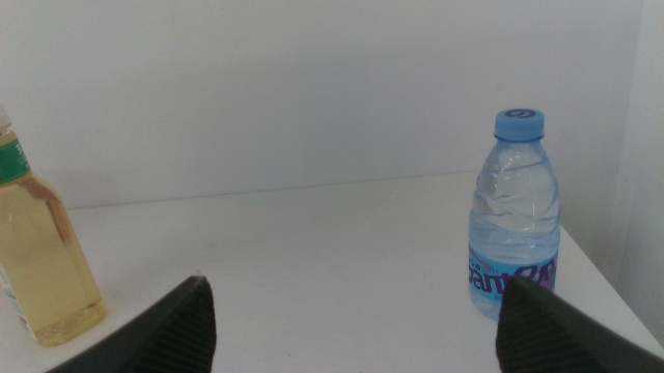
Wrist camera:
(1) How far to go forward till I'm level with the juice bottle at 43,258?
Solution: About 23.8 centimeters, forward only.
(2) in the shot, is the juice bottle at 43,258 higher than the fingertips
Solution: Yes.
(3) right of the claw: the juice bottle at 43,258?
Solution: No
